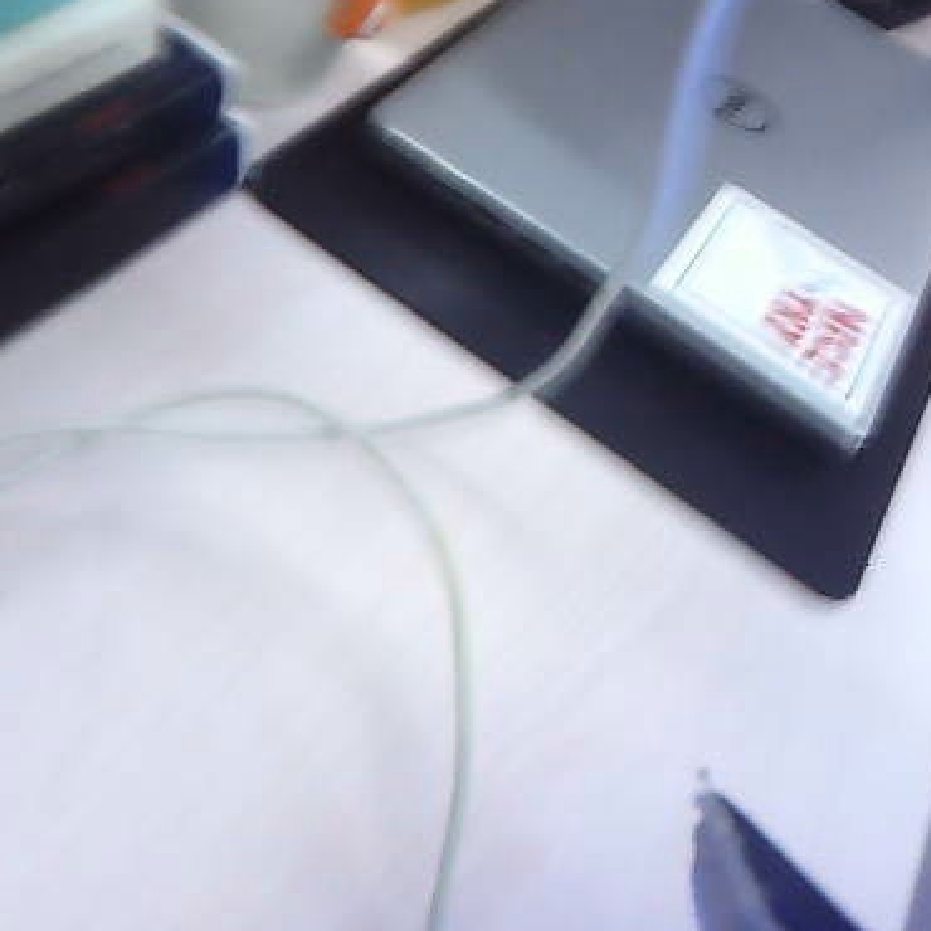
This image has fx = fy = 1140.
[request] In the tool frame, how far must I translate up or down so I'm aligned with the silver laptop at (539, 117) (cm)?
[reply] down: 6.5 cm
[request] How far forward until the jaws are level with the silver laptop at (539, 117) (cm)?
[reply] roughly 42.7 cm
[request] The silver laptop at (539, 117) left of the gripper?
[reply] no
